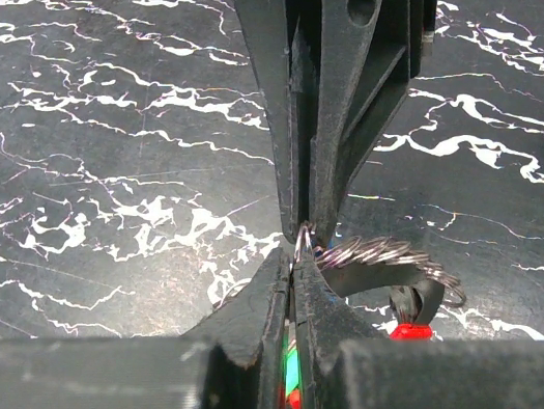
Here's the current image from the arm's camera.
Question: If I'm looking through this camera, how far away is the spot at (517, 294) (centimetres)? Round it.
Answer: 24 cm

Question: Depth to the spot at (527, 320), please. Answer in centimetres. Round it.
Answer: 24 cm

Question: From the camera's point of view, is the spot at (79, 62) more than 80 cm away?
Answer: No

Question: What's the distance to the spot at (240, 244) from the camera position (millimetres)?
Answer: 280 mm

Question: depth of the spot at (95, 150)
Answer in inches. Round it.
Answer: 13 in

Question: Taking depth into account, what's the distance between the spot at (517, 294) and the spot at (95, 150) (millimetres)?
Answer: 296 mm

